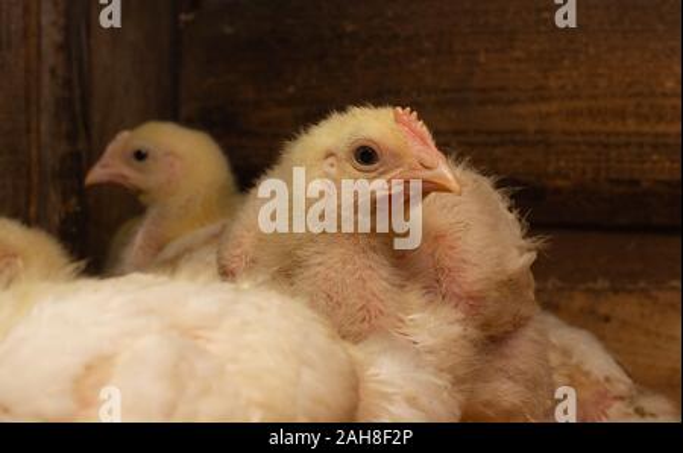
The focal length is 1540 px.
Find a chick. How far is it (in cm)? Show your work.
Position in the image: (361, 257)
Opposite edges: (313, 126), (431, 418)
Apparent size = √((431 - 313)² + (418 - 126)²) = 315 px
Physical size ≈ 9.5 cm
Depth = focal length × physical size / apparent size = 1540 × 9.5 / 315 = 46.4 cm
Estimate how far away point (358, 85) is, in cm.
52.0
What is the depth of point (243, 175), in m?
0.588
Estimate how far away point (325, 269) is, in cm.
46.5
